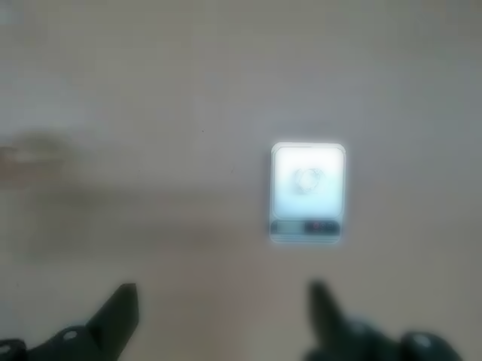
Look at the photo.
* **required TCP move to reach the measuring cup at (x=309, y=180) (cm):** 13.8 to the right; 0.9 up; 41.1 forward
